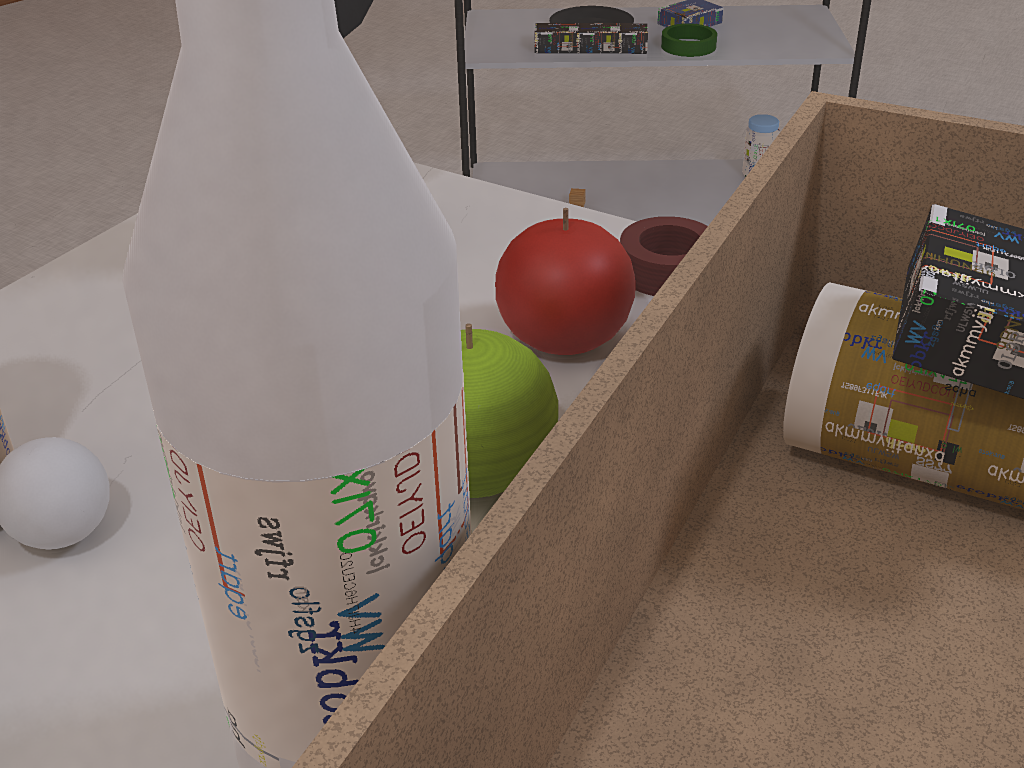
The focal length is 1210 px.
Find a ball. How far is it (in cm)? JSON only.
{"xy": [52, 493], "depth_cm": 44.5}
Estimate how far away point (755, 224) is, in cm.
45.0
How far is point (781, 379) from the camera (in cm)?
54.8
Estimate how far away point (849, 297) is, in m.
0.475
